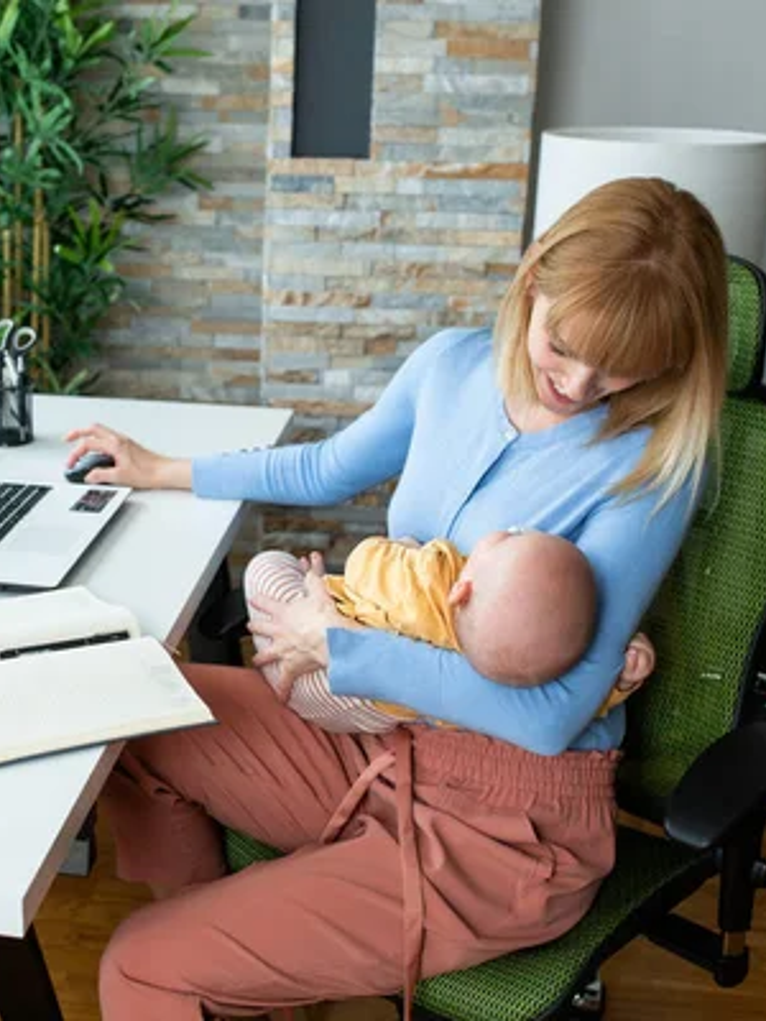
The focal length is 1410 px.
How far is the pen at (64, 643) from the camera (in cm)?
145.3
